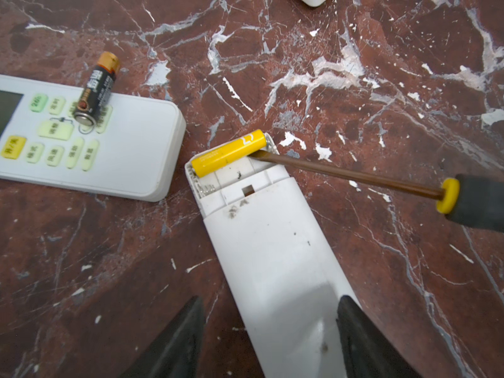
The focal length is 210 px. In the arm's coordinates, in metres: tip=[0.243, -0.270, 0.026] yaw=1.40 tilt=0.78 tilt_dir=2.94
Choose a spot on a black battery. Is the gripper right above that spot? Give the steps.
Black battery: at (98, 92)
Where the gripper would land: (269, 309)
Error right in the image ≈ -0.091 m
Error up in the image ≈ 0.100 m
Image right, in the arm's axes = (cos(yaw), sin(yaw)) = (cos(1.40), sin(1.40)) = (0.170, 0.985)
Image up, in the arm's axes = (-sin(yaw), cos(yaw)) = (-0.985, 0.170)
Move = error right * image right + error up * image up = -0.091 * (0.170, 0.985) + 0.100 * (-0.985, 0.170) = (-0.114, -0.073) m
Target = tip + move = (0.243, -0.270) + (-0.114, -0.073) = (0.129, -0.343) m
Length of the move = sqrt((-0.114)^2 + (-0.073)^2) = 0.135 m
Lined up (within 0.02 m)? 0.135 >= 0.02, so no
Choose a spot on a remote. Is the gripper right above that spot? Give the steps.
Remote: at (274, 249)
Where the gripper would land: (269, 309)
Error right in the image ≈ 0.003 m
Error up in the image ≈ 0.025 m
Image right, in the arm's axes = (cos(yaw), sin(yaw)) = (cos(1.40), sin(1.40)) = (0.170, 0.985)
Image up, in the arm's axes = (-sin(yaw), cos(yaw)) = (-0.985, 0.170)
Move = error right * image right + error up * image up = 0.003 * (0.170, 0.985) + 0.025 * (-0.985, 0.170) = (-0.024, 0.007) m
Target = tip + move = (0.243, -0.270) + (-0.024, 0.007) = (0.219, -0.263) m
Length of the move = sqrt((-0.024)^2 + 0.007^2) = 0.025 m
Lined up (within 0.02 m)? 0.025 >= 0.02, so no
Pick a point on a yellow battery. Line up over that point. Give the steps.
Yellow battery: at (230, 156)
Where the gripper would land: (269, 309)
Error right in the image ≈ -0.022 m
Error up in the image ≈ 0.072 m
Image right, in the arm's axes = (cos(yaw), sin(yaw)) = (cos(1.40), sin(1.40)) = (0.170, 0.985)
Image up, in the arm's axes = (-sin(yaw), cos(yaw)) = (-0.985, 0.170)
Move = error right * image right + error up * image up = -0.022 * (0.170, 0.985) + 0.072 * (-0.985, 0.170) = (-0.075, -0.009) m
Target = tip + move = (0.243, -0.270) + (-0.075, -0.009) = (0.168, -0.279) m
Length of the move = sqrt((-0.075)^2 + (-0.009)^2) = 0.076 m
Already lined up (within 0.02 m)? 0.076 >= 0.02, so no
